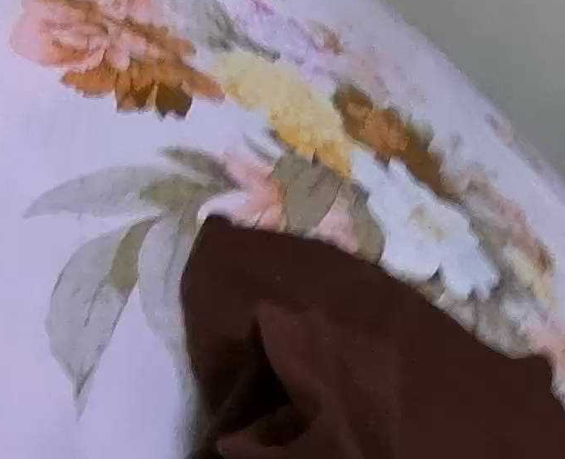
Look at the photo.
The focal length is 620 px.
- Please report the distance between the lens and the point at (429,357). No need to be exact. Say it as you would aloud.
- ten inches
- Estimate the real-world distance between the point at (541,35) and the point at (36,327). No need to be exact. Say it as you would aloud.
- sixty-nine inches
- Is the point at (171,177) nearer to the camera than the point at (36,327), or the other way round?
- the point at (36,327)
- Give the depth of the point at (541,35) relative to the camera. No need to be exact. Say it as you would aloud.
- sixty-three inches
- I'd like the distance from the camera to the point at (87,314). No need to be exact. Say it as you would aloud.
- seven inches
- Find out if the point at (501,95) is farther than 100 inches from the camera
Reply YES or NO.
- NO
